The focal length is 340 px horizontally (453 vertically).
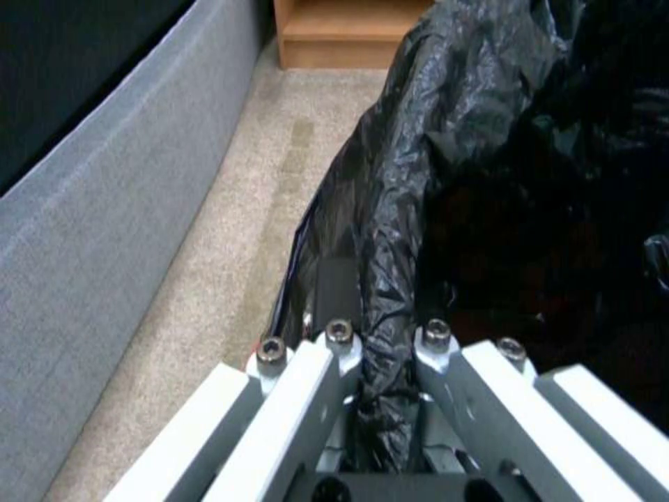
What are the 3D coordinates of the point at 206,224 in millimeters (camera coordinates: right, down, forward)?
(-214, -33, 562)

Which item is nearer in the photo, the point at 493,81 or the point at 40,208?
the point at 493,81

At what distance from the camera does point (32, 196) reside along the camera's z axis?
0.320m

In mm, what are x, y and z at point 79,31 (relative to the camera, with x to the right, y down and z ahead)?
(-292, -188, 382)

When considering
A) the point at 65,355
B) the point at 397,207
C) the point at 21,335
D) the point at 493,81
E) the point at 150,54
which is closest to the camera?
the point at 397,207

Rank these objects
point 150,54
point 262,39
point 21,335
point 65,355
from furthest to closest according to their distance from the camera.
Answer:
point 262,39, point 150,54, point 65,355, point 21,335

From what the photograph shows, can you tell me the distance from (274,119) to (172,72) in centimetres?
27.4

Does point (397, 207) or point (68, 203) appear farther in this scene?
point (68, 203)

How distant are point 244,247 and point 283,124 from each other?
0.285 m

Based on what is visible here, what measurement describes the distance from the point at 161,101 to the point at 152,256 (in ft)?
0.526

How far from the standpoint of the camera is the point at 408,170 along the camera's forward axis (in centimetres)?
14.4

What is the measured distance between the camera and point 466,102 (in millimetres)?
161

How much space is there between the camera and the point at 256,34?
2.870 ft

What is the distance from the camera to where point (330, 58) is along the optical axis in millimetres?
865

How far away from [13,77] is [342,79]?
2.111 ft

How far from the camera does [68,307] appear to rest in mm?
346

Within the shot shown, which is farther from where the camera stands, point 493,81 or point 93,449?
point 93,449

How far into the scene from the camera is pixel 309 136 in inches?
27.70

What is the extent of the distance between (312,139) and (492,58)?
21.65 inches

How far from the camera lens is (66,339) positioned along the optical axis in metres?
0.346

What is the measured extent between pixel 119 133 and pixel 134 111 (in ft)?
0.114

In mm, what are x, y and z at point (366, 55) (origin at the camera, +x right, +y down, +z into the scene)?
(77, -367, 850)

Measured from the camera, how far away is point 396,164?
14.4 centimetres
